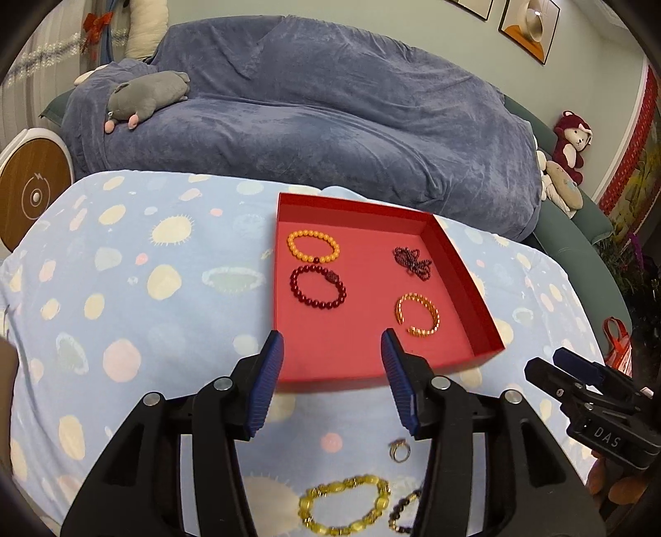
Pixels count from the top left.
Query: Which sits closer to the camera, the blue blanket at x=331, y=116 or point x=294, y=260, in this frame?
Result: point x=294, y=260
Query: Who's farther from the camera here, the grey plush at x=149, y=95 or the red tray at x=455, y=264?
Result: grey plush
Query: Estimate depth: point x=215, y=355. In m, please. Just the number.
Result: 0.21
